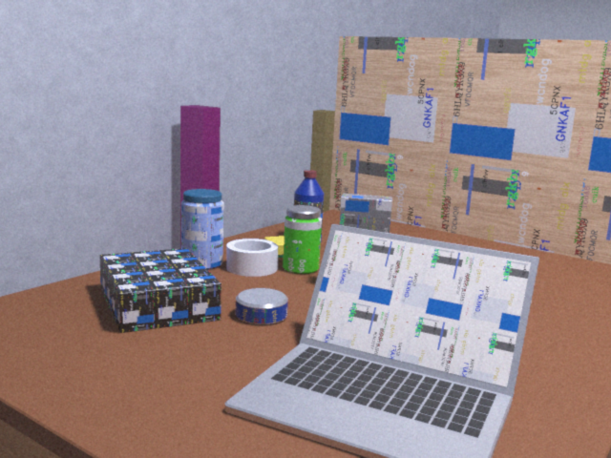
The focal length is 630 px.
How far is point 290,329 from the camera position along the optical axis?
99.1cm

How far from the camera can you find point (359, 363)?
859 millimetres

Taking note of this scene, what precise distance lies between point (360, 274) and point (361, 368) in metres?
0.141

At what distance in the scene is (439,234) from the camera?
1.634 metres

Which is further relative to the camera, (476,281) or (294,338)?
(294,338)

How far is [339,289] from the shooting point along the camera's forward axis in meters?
0.919

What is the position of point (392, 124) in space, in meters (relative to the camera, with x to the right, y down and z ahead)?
(0.236, -0.282, 1.703)

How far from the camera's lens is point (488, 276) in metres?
0.845

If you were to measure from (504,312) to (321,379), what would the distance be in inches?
10.03

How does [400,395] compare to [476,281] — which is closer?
[400,395]

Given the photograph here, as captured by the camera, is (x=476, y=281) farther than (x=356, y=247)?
No

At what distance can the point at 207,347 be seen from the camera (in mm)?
914

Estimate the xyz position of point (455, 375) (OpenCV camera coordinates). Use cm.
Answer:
(19.6, 19.1, 82.2)

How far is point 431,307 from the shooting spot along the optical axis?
860mm

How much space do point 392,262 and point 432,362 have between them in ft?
0.493

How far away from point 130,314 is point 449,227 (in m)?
0.964

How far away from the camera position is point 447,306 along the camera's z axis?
2.799ft
